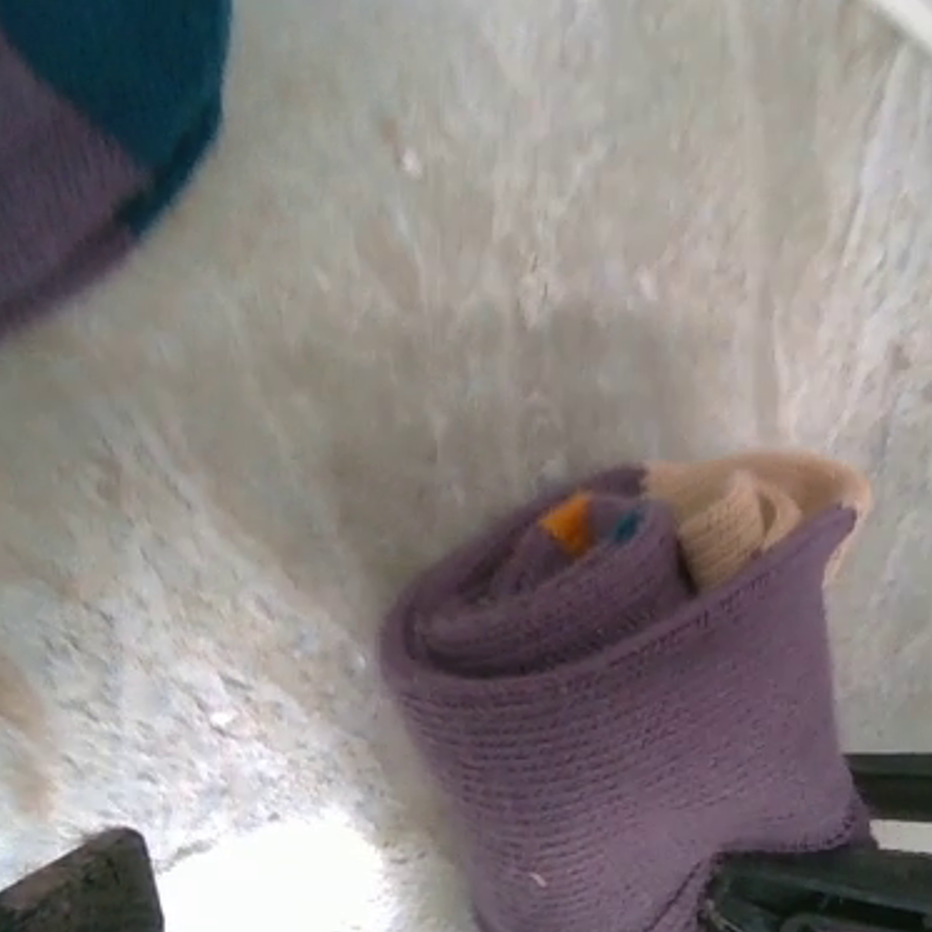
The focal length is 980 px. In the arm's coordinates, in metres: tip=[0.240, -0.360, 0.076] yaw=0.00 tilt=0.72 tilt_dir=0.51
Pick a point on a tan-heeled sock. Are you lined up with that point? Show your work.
Tan-heeled sock: at (735, 503)
Spot straight below the gripper: (438, 761)
Error right in the picture ≈ 0.040 m
Error up in the picture ≈ 0.031 m
Picture right, in the arm's axes = (cos(yaw), sin(yaw)) = (cos(0.00), sin(0.00)) = (1.000, 0.000)
Picture up, in the arm's axes = (-sin(yaw), cos(yaw)) = (0.000, 1.000)
Move = error right × picture right + error up × picture up = 0.040 × (1.000, 0.000) + 0.031 × (0.000, 1.000) = (0.040, 0.031) m
Goal = tip + move = (0.240, -0.360) + (0.040, 0.031) = (0.280, -0.329) m
Distance to move = √(0.040² + 0.031²) = 0.051 m
Lined up (within 0.02 m)? 0.051 ≥ 0.02, so no
